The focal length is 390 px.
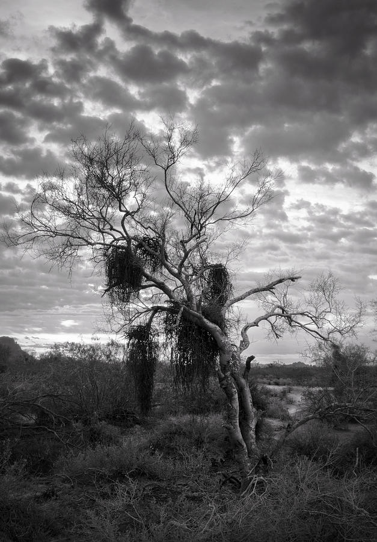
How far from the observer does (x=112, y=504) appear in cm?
692

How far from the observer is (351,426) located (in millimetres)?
17734

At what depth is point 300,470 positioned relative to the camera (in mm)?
7469

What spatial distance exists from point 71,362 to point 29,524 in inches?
500

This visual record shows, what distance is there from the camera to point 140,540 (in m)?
5.97

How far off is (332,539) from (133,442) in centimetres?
879

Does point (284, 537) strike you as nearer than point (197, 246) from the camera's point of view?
Yes

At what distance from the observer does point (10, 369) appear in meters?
23.6

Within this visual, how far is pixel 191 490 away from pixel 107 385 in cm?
963

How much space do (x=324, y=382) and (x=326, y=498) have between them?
2154cm

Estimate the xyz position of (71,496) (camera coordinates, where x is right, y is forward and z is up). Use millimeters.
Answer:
(-2546, 8562, -4915)

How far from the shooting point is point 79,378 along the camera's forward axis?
55.6ft

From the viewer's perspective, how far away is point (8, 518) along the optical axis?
6.90 meters

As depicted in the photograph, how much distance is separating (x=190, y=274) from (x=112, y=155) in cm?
474

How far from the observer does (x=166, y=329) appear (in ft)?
37.7

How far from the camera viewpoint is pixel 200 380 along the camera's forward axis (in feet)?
39.9

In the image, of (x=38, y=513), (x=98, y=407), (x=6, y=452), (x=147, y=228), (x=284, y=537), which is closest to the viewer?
(x=284, y=537)

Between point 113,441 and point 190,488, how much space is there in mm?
5980

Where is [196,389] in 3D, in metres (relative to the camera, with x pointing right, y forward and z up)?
(0.27, 12.45, -3.77)

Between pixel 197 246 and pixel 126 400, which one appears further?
pixel 126 400

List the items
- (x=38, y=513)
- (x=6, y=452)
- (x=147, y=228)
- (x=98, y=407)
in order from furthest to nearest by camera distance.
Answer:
(x=98, y=407) > (x=147, y=228) > (x=6, y=452) > (x=38, y=513)

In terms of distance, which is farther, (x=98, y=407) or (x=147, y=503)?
(x=98, y=407)

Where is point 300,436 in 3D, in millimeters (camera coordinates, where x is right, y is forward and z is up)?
(4087, 14336, -6054)
